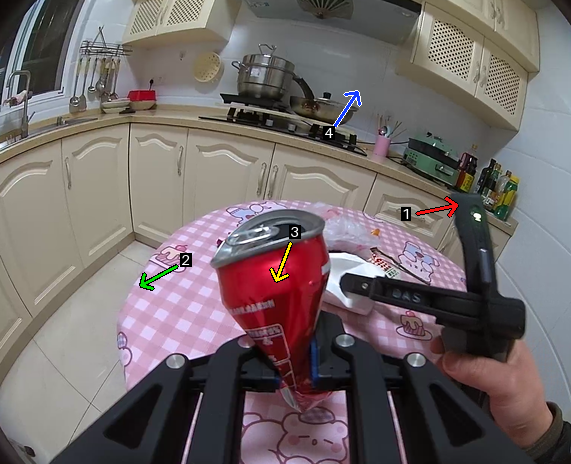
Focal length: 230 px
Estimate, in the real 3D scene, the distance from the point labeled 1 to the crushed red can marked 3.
16.1 cm

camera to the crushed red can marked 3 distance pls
6.8 cm

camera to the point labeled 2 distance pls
20.3 cm

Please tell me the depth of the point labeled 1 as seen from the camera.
14.5 cm

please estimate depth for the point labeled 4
113.2 cm

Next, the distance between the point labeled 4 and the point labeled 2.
139.4 cm

